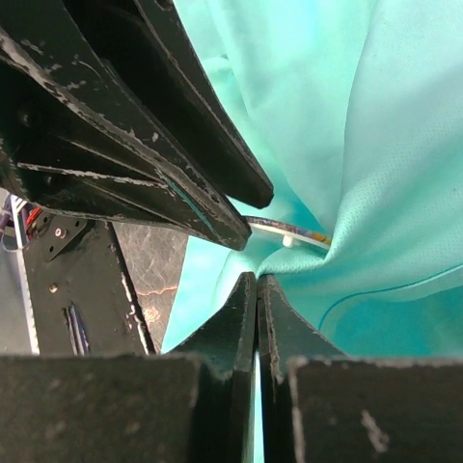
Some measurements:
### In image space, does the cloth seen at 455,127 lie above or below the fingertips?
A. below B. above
B. above

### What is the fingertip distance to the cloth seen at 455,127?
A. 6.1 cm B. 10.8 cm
B. 10.8 cm

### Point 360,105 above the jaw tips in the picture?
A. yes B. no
A. yes

